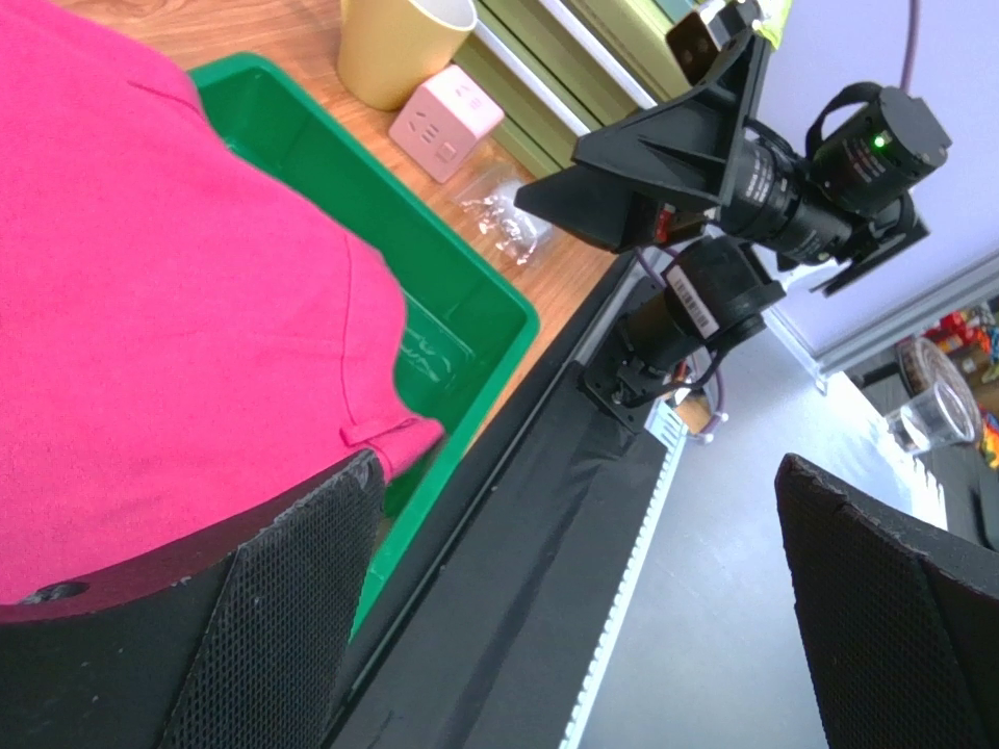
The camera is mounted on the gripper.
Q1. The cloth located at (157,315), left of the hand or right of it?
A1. Should be left.

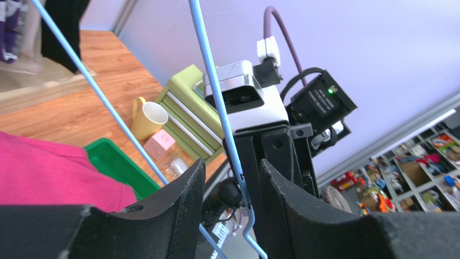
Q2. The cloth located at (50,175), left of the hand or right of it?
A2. Should be left.

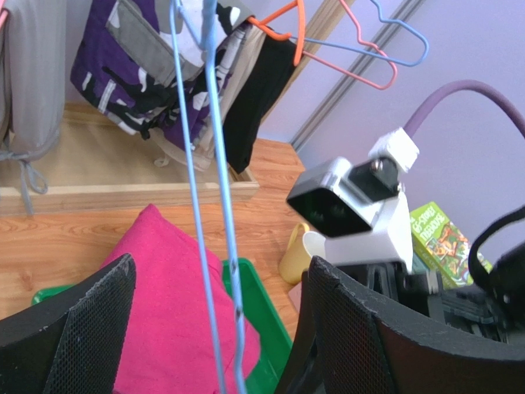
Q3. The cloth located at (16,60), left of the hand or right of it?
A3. Should be left.

